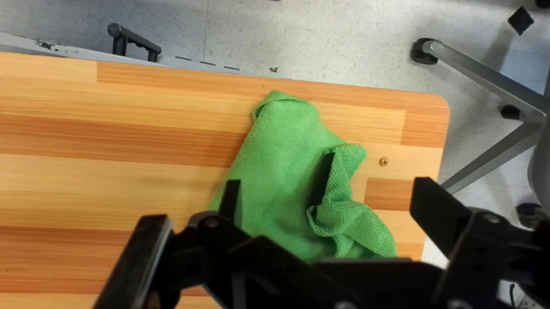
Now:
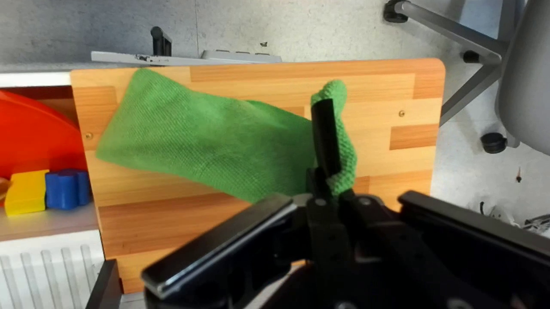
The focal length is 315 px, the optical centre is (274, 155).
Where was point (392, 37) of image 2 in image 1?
[418, 80]
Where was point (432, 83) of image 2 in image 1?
[429, 127]
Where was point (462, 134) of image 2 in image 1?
[493, 199]
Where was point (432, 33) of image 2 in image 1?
[466, 80]
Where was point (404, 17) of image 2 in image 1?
[434, 58]
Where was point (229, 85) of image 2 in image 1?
[149, 92]
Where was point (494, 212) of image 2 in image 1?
[526, 300]
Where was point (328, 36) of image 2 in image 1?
[346, 69]
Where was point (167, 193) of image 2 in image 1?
[52, 220]
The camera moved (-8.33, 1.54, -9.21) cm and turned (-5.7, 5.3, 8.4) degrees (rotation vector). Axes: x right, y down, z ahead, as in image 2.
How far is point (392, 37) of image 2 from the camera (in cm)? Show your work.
Match in image 1: (418, 80)
Lens distortion: small
With the camera's turn undone = (418, 80) rotated by (5.7, -5.3, -8.4) degrees = (374, 31)
Shift in x = 374 − 392 = -18 px
Pixels from centre = 374 − 274 = 100 px
Depth = (focal length × move right − pixels from centre × move ahead) ÷ shift = (315 × (-8.33) − 100 × (-9.21)) ÷ (-18) = (-2623.95 − (-921)) ÷ (-18) = -1702.95 ÷ (-18) = 94.6 cm
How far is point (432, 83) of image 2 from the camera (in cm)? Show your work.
Match in image 1: (429, 127)
Lens distortion: small
With the camera's turn undone = (429, 127) rotated by (5.7, -5.3, -8.4) degrees = (389, 77)
Shift in x = 389 − 432 = -43 px
Pixels from centre = 389 − 274 = 115 px
Depth = (focal length × move right − pixels from centre × move ahead) ÷ shift = (315 × (-8.33) − 115 × (-9.21)) ÷ (-43) = (-2623.95 − (-1059.15)) ÷ (-43) = -1564.8 ÷ (-43) = 36.4 cm
